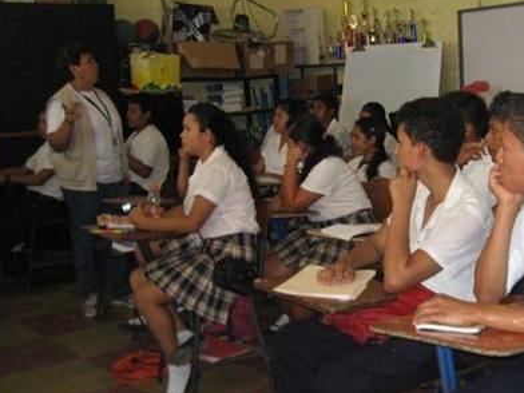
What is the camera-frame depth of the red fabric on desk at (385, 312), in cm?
277.1
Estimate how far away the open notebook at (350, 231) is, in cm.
367.8
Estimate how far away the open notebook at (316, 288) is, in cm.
263.3
